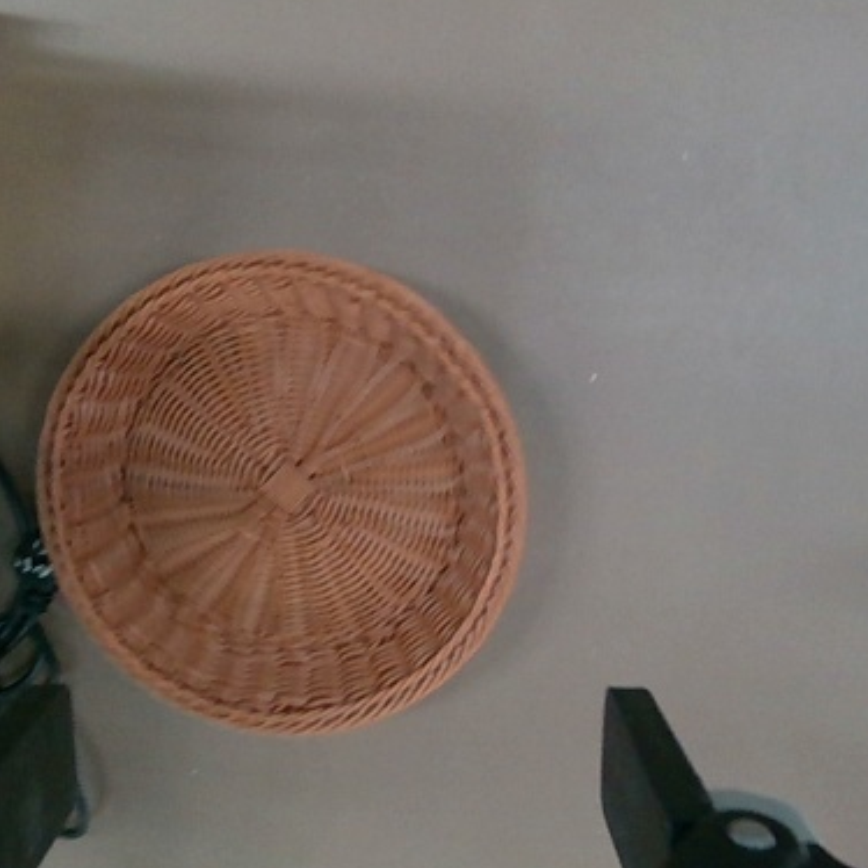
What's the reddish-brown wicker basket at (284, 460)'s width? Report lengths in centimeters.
28.8 cm
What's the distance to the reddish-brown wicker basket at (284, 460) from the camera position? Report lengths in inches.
22.3 in
